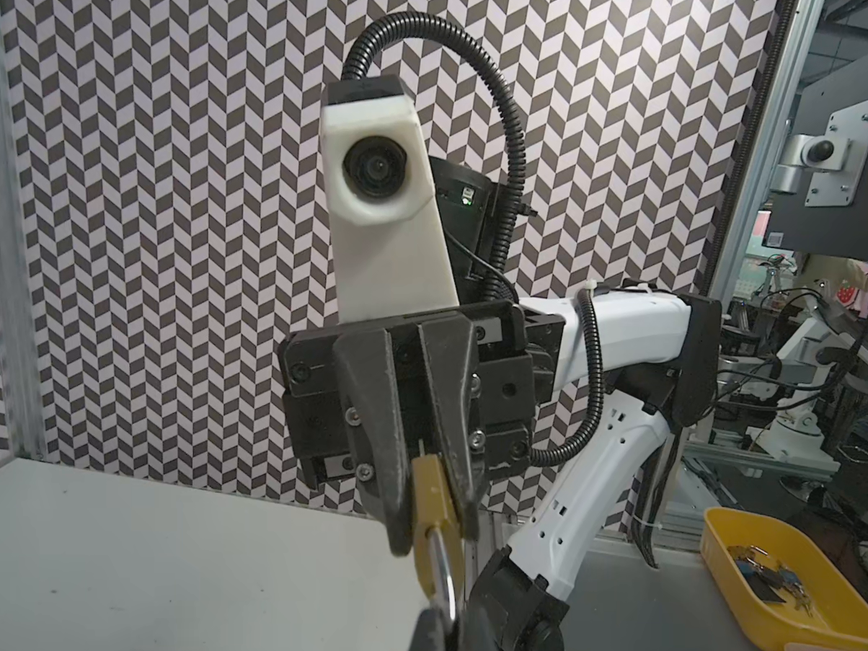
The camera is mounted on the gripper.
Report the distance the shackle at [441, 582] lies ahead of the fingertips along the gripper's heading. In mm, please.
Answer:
~11mm
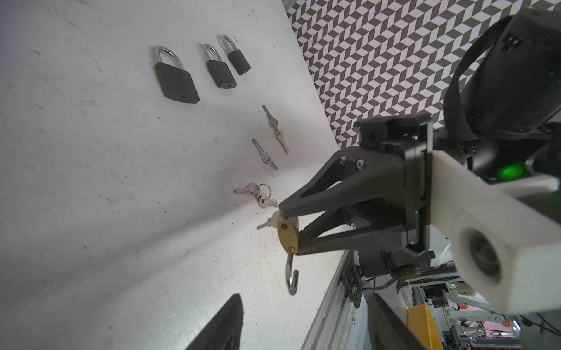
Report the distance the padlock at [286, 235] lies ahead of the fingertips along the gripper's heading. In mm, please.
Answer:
~39mm
